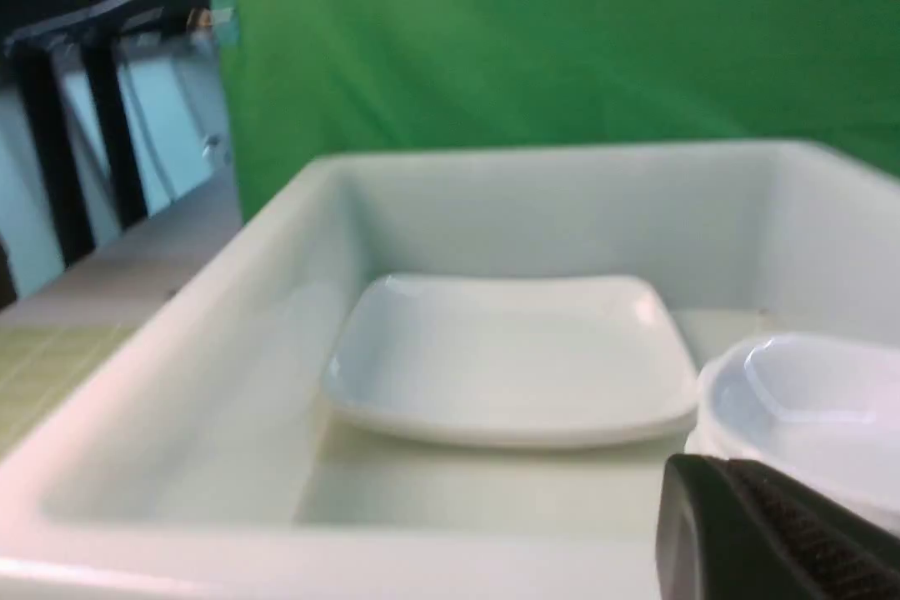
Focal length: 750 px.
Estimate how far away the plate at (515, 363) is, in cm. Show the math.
Real span ≈ 23.4 cm
Edges: (331, 359), (692, 362)
Span in pixels = √((692 - 331)² + (362 - 359)²) = 361 px
Distance from the camera = focal length × real span / span in pixels = 750 × 23.4 / 361 = 48.6 cm
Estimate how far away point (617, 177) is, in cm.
59.5
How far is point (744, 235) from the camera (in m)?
0.605
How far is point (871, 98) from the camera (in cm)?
59.8
